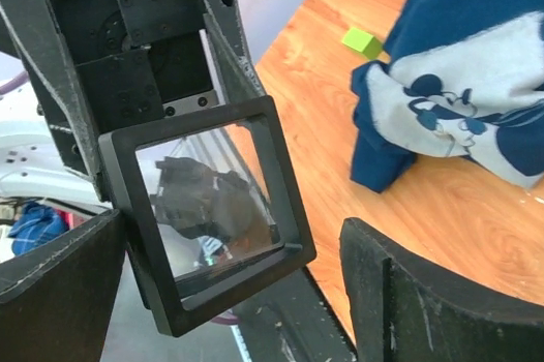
| TCP lateral offset to the garment at (477, 95) | 8 inches to the right |
| forward gap from fingertips along the gripper's pointing direction to the garment at (477, 95) | 8 inches |
